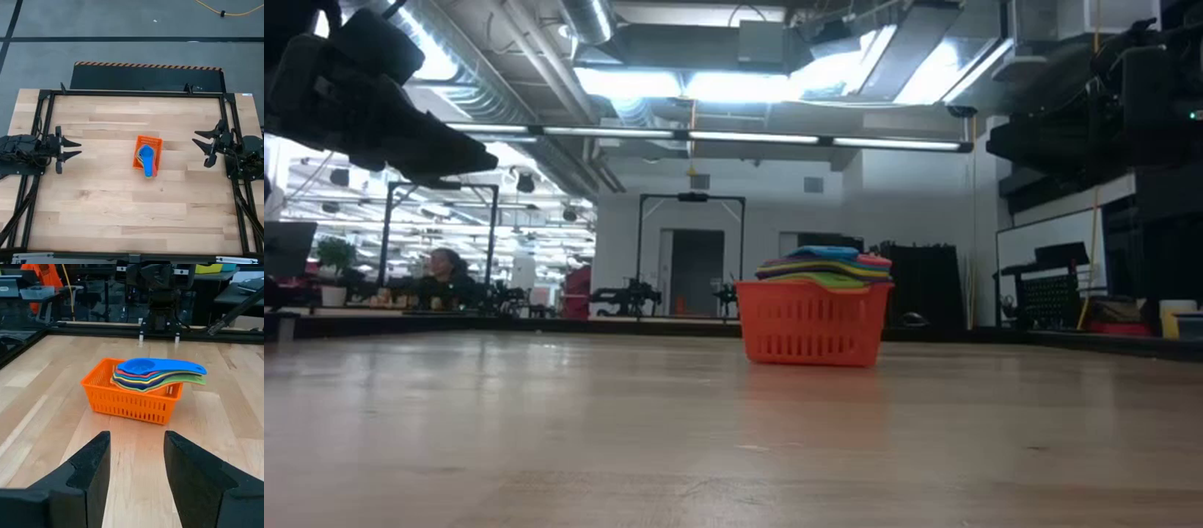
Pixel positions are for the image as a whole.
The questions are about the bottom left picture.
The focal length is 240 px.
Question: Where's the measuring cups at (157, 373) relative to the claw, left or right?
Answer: right

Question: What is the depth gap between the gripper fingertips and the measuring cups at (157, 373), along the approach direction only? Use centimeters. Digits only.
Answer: 24.7

